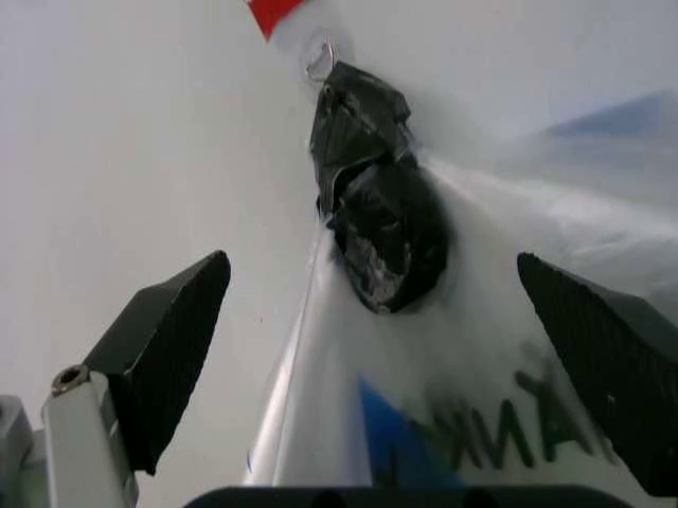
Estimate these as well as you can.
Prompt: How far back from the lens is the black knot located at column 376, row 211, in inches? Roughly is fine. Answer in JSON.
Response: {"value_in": 7}

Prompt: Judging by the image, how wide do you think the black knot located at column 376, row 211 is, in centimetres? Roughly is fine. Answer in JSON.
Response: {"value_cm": 6}

